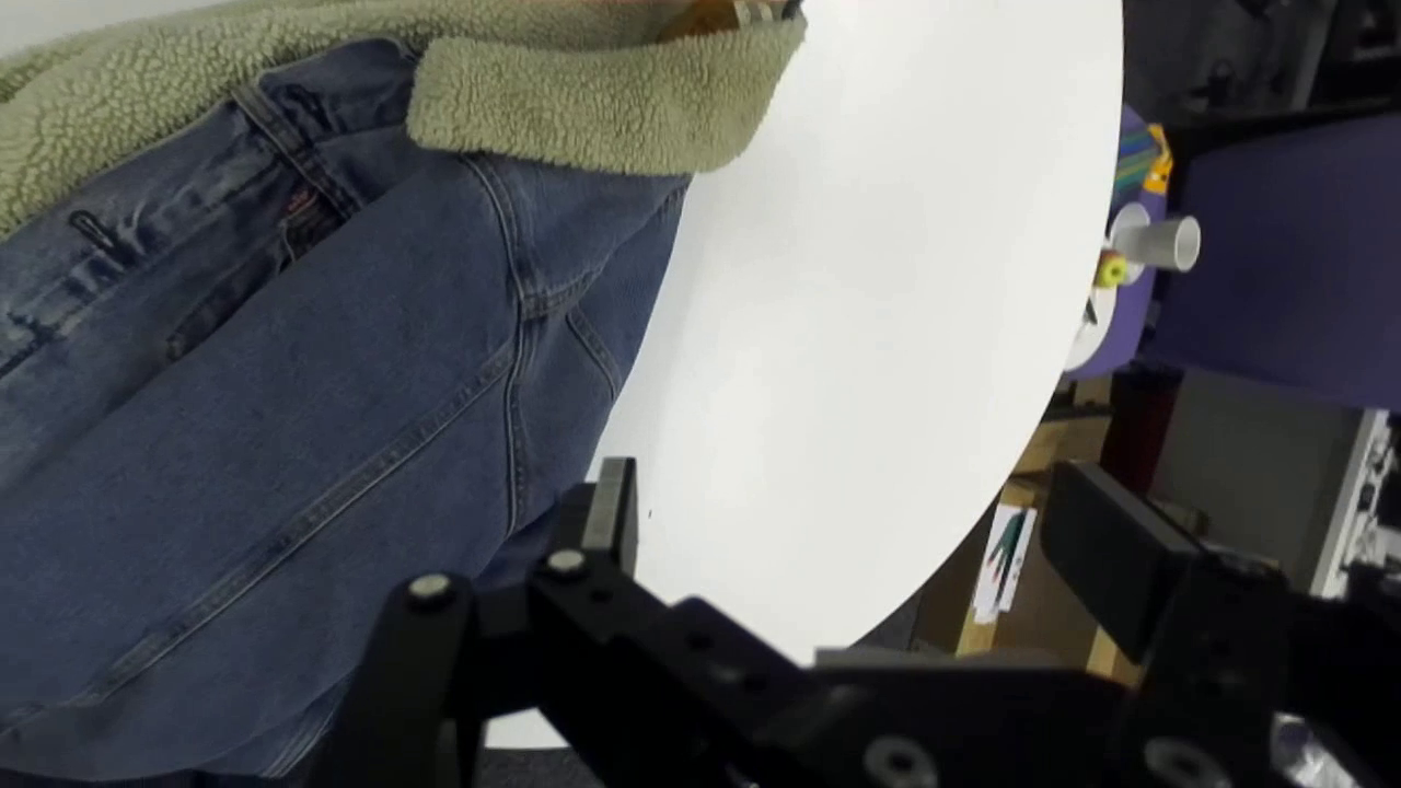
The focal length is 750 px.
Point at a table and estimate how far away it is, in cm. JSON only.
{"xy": [876, 275], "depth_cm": 75.5}
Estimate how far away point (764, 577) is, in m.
0.759
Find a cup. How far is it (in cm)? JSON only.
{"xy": [1158, 244], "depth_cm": 123.8}
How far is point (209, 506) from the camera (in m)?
0.396
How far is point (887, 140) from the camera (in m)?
0.732
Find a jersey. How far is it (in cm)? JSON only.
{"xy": [294, 437], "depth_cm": 40.1}
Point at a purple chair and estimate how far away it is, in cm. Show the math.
Position in the image: (1293, 253)
Edge pixels: (1273, 137), (1273, 383)
Apparent size = 383 − 137 = 246 px
True size ≈ 41.5 cm
Depth = focal length × true size ÷ apparent size = 750 × 41.5 ÷ 246 = 126.5 cm
